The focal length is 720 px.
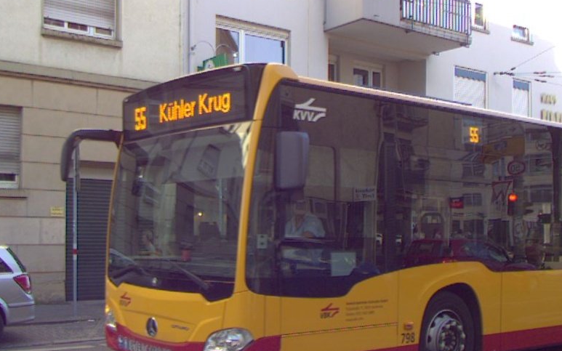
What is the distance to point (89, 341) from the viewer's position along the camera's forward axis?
32.6 ft

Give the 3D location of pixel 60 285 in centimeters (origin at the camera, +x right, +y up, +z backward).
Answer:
(-465, -222, -1457)

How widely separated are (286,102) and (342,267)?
5.04 feet

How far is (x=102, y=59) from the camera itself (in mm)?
15503

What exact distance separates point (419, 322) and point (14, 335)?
6461mm

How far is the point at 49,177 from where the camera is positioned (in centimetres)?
1453

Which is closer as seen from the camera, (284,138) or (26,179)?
(284,138)

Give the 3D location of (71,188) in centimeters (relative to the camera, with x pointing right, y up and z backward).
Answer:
(-455, -27, -1516)

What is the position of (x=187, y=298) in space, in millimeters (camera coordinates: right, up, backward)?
(-931, -1174, -7003)

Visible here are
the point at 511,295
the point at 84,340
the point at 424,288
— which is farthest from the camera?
the point at 84,340

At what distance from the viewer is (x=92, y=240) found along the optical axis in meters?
15.4

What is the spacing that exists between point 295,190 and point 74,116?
10.0 metres

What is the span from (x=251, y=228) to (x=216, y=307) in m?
0.91

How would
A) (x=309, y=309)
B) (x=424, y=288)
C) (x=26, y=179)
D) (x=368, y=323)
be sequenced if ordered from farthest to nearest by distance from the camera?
(x=26, y=179), (x=424, y=288), (x=368, y=323), (x=309, y=309)

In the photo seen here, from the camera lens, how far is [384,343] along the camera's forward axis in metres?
6.64

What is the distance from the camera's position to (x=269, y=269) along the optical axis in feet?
20.2

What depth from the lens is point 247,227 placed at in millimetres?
7119

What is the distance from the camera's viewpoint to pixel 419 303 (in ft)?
23.1

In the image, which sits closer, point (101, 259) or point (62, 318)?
point (62, 318)

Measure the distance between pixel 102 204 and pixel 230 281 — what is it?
975 cm

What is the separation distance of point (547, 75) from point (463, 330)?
68.1 ft

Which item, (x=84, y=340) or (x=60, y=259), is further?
(x=60, y=259)

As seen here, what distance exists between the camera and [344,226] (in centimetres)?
708
